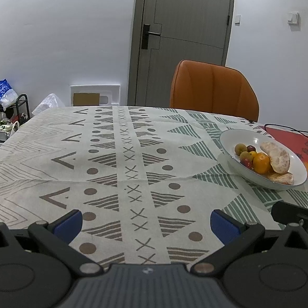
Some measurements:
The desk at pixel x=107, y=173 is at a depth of 30.3 cm.
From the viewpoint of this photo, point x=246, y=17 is 119.7 cm away.
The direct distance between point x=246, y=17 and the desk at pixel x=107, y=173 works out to 171.3 cm.
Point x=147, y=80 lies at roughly 167.1 cm from the camera.
